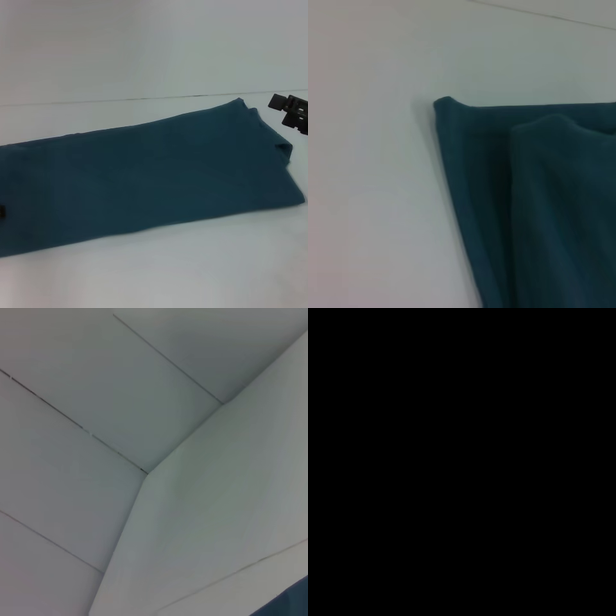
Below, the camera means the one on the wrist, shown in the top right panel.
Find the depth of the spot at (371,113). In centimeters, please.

23.0 cm

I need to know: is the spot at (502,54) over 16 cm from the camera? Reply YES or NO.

YES

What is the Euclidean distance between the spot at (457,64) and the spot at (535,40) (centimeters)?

8.4 cm

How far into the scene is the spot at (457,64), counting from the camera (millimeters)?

274 mm

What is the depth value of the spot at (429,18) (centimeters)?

29.0 cm

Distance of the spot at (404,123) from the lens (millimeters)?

233 mm

